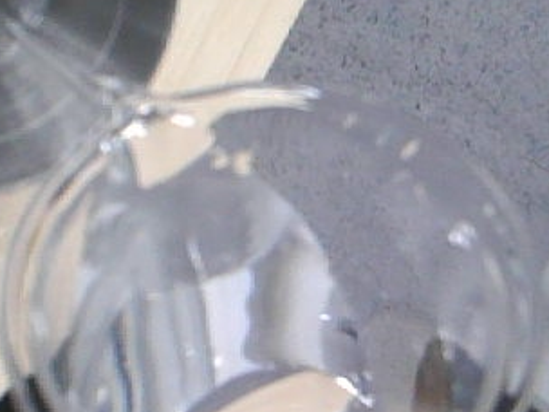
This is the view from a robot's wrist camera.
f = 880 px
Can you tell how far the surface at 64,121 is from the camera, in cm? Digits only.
12
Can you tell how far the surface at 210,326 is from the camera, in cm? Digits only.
11
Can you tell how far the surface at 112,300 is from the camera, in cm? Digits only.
11
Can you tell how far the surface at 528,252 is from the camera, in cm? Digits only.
57
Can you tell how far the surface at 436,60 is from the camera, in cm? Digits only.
43
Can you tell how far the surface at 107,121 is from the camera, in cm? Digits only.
12
